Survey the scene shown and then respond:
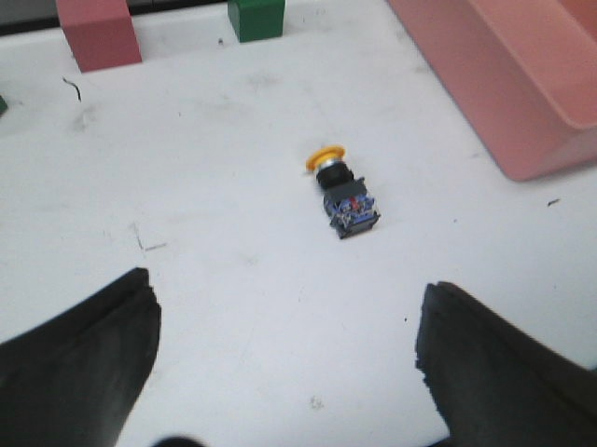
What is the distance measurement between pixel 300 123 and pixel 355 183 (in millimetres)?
99

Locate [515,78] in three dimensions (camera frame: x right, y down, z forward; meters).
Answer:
(0.178, -0.103, 0.381)

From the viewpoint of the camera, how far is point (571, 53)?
0.526 meters

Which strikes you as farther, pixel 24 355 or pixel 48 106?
pixel 48 106

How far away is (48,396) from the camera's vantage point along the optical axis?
0.068 meters

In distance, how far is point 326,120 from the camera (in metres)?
0.449

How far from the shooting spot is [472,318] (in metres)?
0.089

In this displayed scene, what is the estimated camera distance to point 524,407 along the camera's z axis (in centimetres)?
7.4

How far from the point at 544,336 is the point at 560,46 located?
13.66 inches

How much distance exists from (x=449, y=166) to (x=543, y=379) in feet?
1.266

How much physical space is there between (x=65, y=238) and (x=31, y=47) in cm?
21.9

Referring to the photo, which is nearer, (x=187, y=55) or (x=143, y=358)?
(x=143, y=358)

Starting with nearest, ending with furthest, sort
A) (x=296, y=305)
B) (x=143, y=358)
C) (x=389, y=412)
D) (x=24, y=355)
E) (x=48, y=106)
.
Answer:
(x=24, y=355) → (x=143, y=358) → (x=389, y=412) → (x=296, y=305) → (x=48, y=106)

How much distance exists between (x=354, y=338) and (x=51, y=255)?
241mm

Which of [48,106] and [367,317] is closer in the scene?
[367,317]

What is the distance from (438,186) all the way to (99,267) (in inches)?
11.76

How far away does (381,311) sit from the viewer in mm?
361

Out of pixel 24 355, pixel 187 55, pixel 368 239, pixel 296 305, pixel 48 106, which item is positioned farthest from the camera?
pixel 187 55

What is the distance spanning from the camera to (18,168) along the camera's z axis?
1.280 feet

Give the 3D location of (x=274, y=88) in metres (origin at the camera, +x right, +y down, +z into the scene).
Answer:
(-0.025, -0.116, 0.462)

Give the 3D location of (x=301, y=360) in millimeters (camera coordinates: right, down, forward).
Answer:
(2, 116, 336)

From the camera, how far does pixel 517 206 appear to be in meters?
0.421

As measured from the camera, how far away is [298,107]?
453 mm
